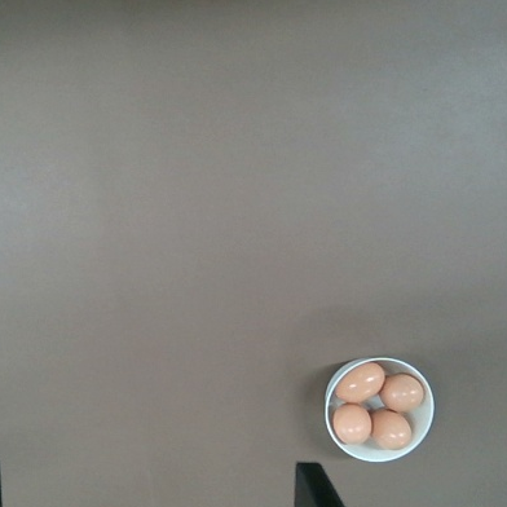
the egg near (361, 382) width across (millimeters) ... 35
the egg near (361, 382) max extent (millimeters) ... 57
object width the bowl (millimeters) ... 116
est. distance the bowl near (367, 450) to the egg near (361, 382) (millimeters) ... 79
